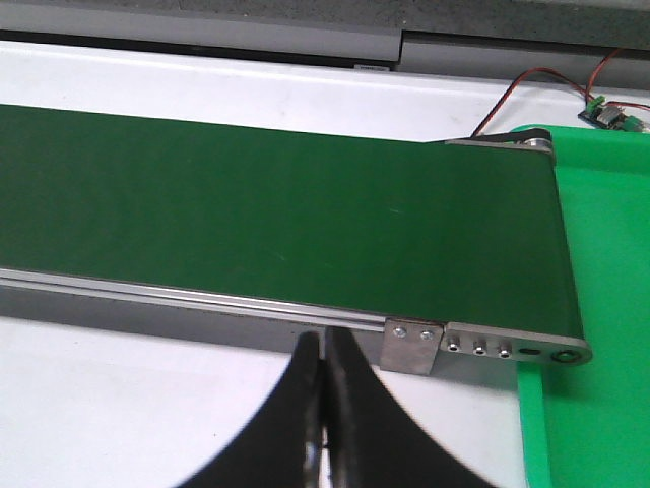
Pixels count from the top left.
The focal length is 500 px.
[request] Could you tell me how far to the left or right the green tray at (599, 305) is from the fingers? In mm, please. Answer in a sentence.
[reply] With respect to the gripper tips, the lateral displacement of the green tray at (599, 305) is 194 mm right.
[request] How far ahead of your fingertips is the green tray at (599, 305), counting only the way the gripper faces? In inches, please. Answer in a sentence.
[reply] Looking down the gripper's axis, the fingertips are behind the green tray at (599, 305) by 8.8 in.
